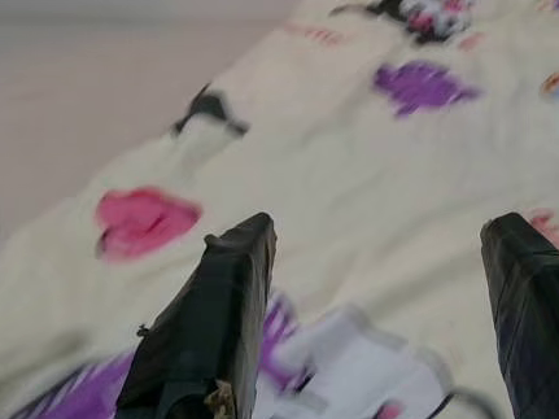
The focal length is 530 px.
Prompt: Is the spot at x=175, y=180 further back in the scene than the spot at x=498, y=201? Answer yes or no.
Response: yes

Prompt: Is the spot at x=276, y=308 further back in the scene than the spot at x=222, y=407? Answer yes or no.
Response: yes

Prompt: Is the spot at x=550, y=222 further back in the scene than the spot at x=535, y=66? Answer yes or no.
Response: no

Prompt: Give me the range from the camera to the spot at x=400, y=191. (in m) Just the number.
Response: 0.378

